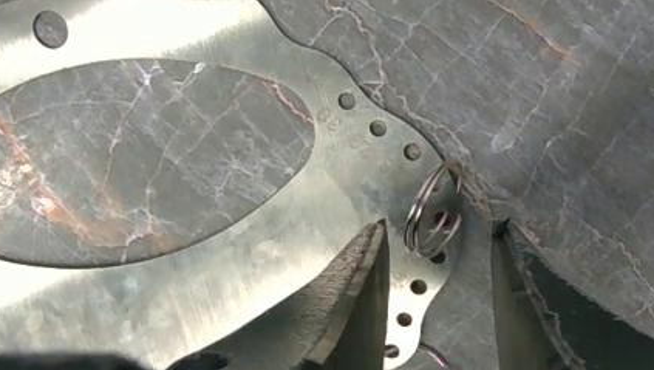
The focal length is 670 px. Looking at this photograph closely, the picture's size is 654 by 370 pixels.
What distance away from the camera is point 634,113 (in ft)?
0.463

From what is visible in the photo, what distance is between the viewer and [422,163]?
0.158 metres

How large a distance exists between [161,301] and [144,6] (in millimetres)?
76

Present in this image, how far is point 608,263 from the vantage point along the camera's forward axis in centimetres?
15.3

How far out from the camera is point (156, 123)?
0.570 ft

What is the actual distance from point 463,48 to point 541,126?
0.025 metres

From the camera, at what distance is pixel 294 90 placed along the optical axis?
161 mm

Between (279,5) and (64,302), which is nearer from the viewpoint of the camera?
(279,5)

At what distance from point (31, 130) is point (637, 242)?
0.504ft

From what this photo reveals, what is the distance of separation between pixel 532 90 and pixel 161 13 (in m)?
0.089

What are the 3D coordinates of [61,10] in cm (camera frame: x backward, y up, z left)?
(-17.2, 4.2, 6.2)

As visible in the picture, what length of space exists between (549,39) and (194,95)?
86mm

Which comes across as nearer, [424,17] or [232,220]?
[424,17]

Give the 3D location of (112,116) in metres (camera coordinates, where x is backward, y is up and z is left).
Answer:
(-0.177, 0.017, 0.052)

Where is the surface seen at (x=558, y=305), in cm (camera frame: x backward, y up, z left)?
(-9.2, -1.7, -3.3)

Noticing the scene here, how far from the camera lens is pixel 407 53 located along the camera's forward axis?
152mm

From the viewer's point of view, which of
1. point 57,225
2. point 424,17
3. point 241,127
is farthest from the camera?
point 57,225

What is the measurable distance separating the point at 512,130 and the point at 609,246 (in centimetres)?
3.7

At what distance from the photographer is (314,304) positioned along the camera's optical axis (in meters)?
0.098

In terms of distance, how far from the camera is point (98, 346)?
199mm

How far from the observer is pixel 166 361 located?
0.638ft

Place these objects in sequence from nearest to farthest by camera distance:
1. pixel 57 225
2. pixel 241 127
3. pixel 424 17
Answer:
pixel 424 17
pixel 241 127
pixel 57 225
